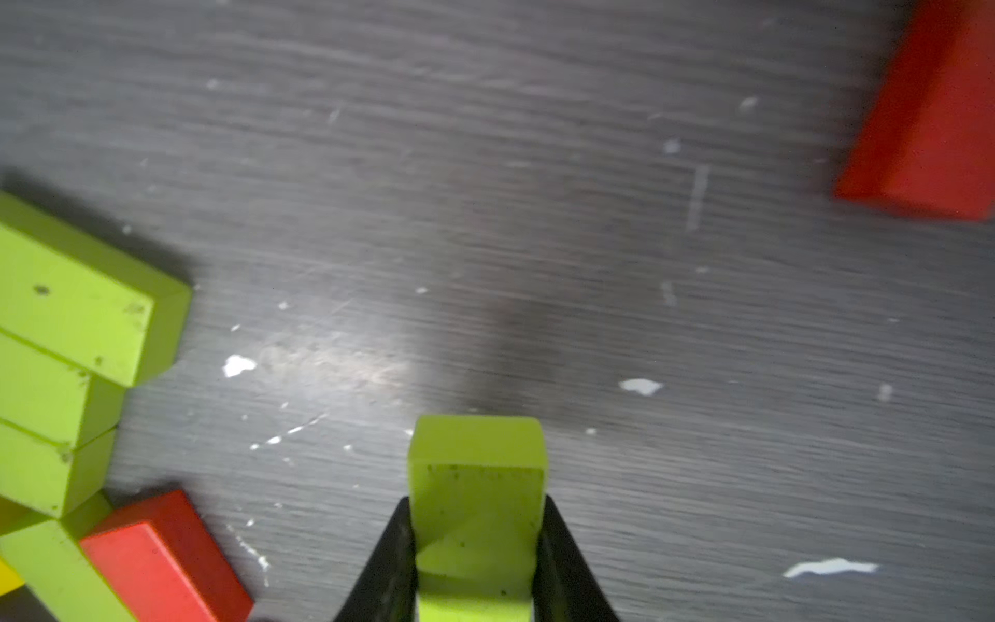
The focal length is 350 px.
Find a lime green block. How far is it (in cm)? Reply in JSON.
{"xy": [478, 463], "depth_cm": 7.1}
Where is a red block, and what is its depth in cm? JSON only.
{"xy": [153, 551], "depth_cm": 11.9}
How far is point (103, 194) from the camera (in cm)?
10.0
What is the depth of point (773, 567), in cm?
13.2
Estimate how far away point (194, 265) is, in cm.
10.5
